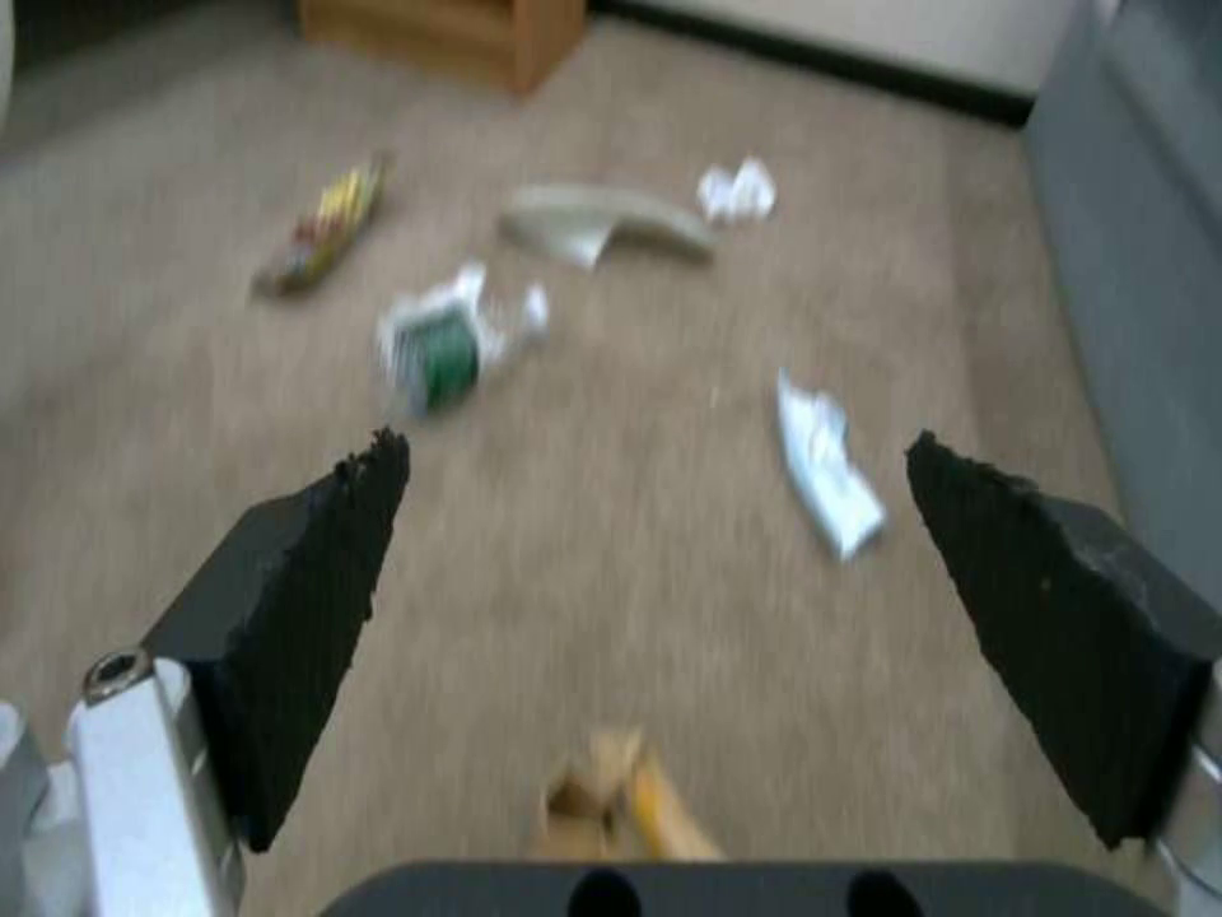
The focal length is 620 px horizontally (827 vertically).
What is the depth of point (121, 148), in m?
0.769
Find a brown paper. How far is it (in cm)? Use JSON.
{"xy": [624, 796], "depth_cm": 32.4}
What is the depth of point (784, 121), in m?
1.014
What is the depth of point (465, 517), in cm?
50.5
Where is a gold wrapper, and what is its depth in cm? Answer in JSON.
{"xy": [323, 223], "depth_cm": 69.1}
